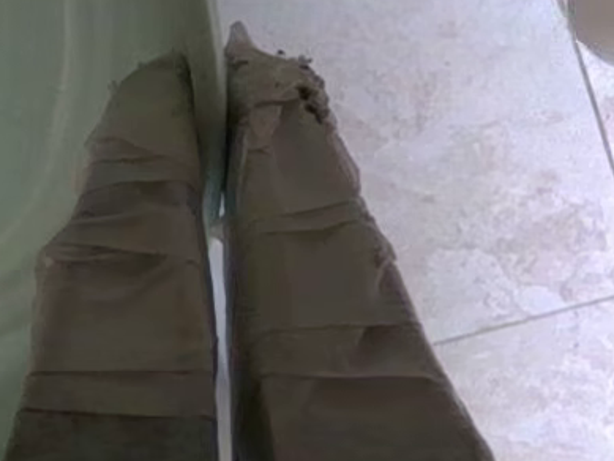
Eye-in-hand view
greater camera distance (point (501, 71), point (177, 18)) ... point (501, 71)
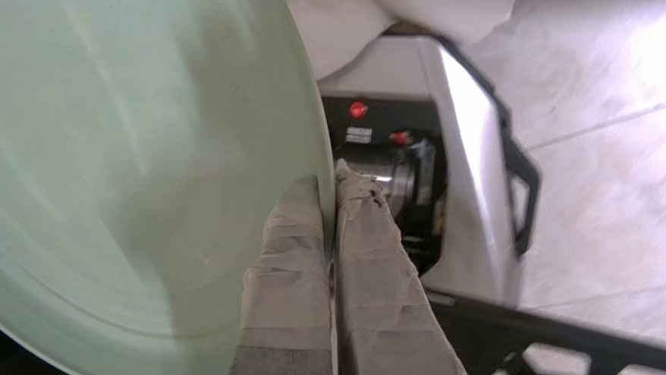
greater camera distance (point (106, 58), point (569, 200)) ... point (569, 200)
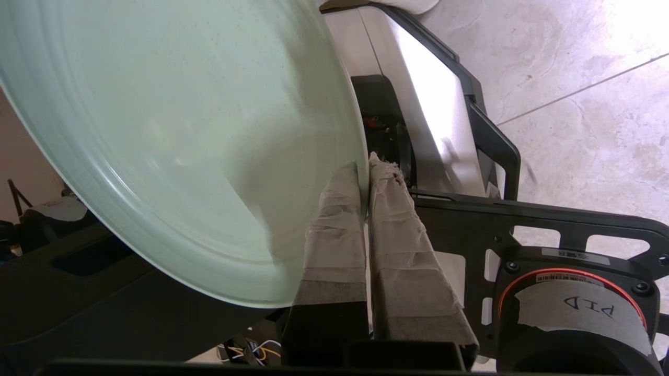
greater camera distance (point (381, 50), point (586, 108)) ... point (586, 108)
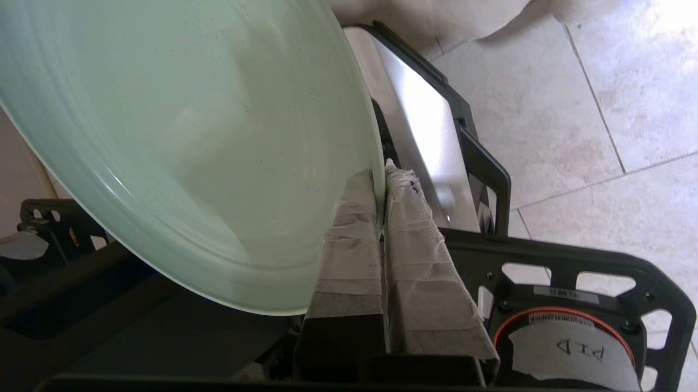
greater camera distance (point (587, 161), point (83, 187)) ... point (587, 161)
